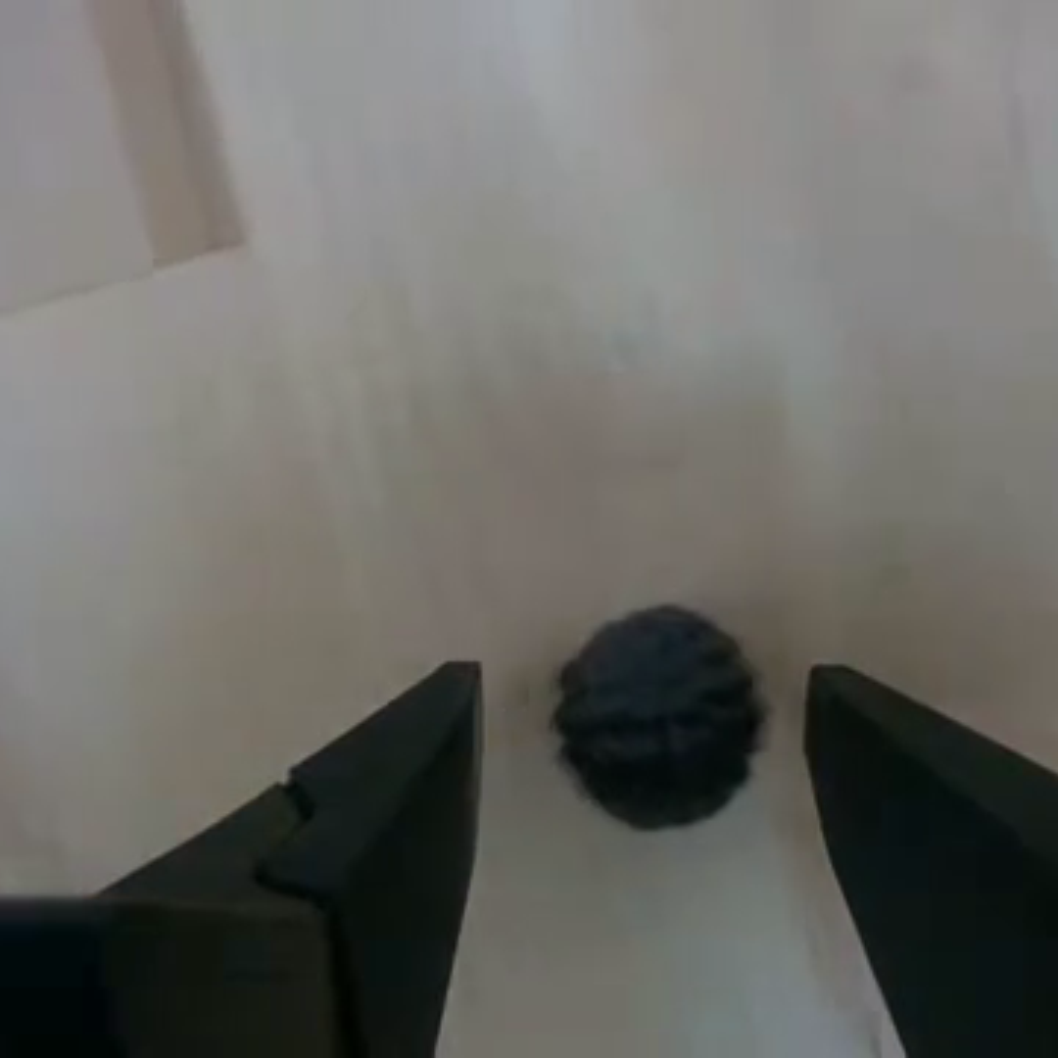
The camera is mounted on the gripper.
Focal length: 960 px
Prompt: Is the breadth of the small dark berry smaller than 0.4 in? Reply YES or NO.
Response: NO

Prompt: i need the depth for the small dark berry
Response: 4.0 in

